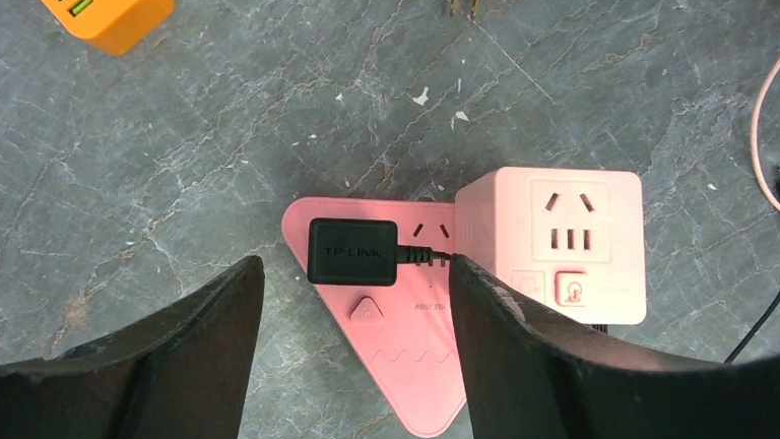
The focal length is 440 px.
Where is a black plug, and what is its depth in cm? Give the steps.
Position in the image: (358, 253)
Edges: (377, 285), (379, 221)
Span in pixels = sqrt((379 - 377)**2 + (285 - 221)**2) = 64 px
Physical span ~ 2.5 cm
Distance = focal length * physical span / span in pixels = 440 * 2.5 / 64 = 17.2 cm
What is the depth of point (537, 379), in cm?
7.5
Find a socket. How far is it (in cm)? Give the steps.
Position in the image: (545, 220)
Edges: (456, 245), (643, 245)
Span in pixels = 643 - 456 = 187 px
Physical span ~ 7.5 cm
Distance = focal length * physical span / span in pixels = 440 * 7.5 / 187 = 17.6 cm
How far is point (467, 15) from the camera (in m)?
0.245
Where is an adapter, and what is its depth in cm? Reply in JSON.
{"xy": [110, 1], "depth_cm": 20.6}
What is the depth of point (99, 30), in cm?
20.7
